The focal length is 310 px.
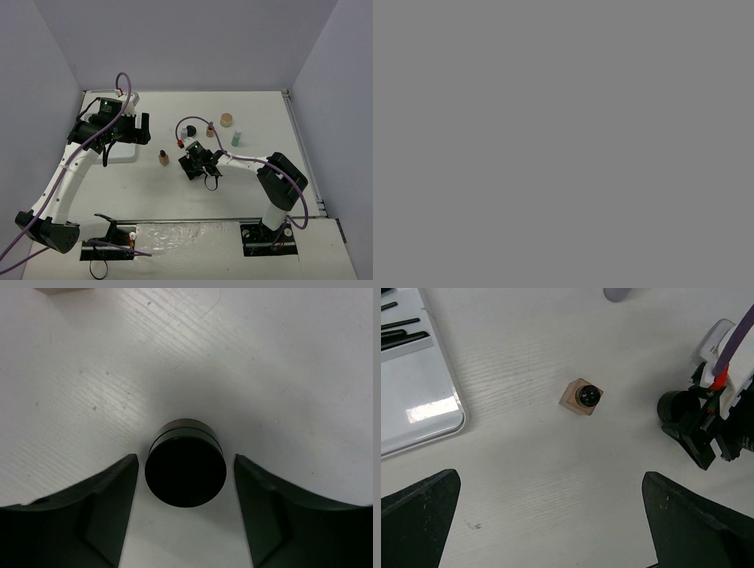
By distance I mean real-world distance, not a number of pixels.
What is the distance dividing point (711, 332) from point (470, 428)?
0.28 m

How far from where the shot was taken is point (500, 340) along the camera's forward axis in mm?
385

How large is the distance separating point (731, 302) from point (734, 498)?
27.7cm

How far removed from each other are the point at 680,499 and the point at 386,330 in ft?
1.24

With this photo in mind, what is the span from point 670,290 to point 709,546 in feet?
1.34

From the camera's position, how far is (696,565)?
3.56 inches

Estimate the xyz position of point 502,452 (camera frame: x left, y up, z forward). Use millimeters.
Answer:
(83, -31, 392)

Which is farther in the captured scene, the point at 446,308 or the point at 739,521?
the point at 446,308

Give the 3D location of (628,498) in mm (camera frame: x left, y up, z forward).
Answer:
(-83, -97, 424)

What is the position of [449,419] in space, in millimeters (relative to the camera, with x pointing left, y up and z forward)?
(143, 11, 375)

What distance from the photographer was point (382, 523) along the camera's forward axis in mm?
86

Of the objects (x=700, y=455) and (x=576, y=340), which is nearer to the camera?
(x=700, y=455)

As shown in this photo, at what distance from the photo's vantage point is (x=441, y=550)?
0.418ft

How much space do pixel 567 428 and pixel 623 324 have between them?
0.499ft

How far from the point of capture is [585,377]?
0.41 metres

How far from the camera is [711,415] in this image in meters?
0.29

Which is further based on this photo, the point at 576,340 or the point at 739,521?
the point at 576,340

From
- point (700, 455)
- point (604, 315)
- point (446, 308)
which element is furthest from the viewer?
point (604, 315)

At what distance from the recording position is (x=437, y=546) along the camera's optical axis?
0.12 m

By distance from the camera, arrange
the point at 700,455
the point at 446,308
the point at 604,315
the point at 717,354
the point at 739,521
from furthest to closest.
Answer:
the point at 604,315 > the point at 446,308 > the point at 700,455 > the point at 717,354 > the point at 739,521

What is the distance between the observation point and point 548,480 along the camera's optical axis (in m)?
0.40

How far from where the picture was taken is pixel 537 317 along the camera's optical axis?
39.1 centimetres
